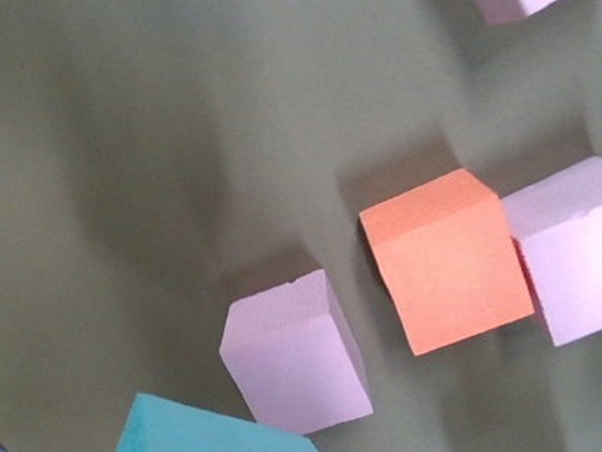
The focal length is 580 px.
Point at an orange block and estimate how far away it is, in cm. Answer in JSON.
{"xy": [440, 241], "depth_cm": 26.0}
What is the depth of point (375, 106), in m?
0.294
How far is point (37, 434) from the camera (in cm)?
39.2
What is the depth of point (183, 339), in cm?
35.5
